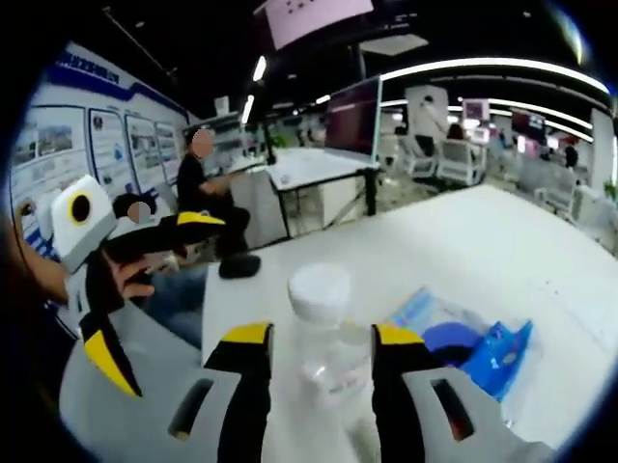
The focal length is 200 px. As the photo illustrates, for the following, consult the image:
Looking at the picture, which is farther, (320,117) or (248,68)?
(320,117)

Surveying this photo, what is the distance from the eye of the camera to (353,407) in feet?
0.529

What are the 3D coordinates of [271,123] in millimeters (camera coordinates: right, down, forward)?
(-1140, -2692, 4325)

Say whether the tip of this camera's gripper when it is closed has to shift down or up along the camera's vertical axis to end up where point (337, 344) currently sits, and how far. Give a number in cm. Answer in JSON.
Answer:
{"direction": "down", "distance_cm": 8.8}

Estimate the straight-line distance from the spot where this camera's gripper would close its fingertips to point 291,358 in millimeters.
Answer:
153

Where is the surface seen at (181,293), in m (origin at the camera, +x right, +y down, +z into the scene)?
(-0.526, 0.222, 0.631)

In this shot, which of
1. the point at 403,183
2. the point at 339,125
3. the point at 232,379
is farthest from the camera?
the point at 403,183

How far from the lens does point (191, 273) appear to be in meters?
0.730

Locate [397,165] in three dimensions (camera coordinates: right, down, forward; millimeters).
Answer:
(1141, -1028, 2728)

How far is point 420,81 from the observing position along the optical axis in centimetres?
334.0

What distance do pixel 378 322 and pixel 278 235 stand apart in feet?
5.358

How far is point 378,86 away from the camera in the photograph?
1.280 feet

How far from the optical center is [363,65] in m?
0.475

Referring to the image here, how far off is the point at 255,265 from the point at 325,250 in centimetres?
15.4

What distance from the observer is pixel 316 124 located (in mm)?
4598

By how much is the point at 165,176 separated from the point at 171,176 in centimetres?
21.8

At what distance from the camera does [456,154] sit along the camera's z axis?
1.939 meters

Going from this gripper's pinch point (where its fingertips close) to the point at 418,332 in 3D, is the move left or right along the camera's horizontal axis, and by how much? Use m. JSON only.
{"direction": "right", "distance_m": 0.120}

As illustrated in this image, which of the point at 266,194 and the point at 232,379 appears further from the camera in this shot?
the point at 266,194

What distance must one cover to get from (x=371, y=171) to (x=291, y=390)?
475mm

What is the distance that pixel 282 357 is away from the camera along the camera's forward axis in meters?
0.231

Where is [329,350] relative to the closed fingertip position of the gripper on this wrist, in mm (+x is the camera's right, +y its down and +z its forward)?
(2, 93, 107)

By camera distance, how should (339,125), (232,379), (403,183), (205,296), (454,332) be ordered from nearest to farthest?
(232,379)
(454,332)
(205,296)
(339,125)
(403,183)

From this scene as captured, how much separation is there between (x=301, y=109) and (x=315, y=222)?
3.848 metres

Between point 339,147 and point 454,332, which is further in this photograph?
point 339,147

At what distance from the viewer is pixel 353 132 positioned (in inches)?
21.11

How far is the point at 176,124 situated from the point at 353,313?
4613 mm
